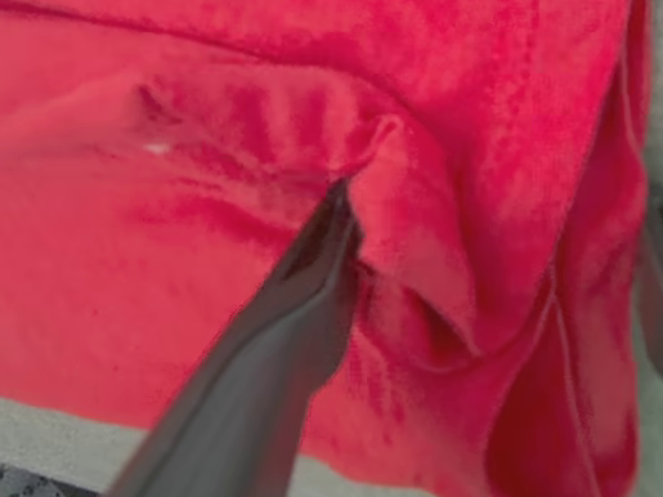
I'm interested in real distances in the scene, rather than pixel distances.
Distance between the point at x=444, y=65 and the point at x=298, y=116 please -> 24 mm
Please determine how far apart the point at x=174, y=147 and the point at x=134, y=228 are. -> 22 mm
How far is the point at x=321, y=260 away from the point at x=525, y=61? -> 39 mm
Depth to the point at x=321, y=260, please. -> 87 mm
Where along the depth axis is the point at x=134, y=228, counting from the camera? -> 129 mm
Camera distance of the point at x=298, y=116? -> 99 mm
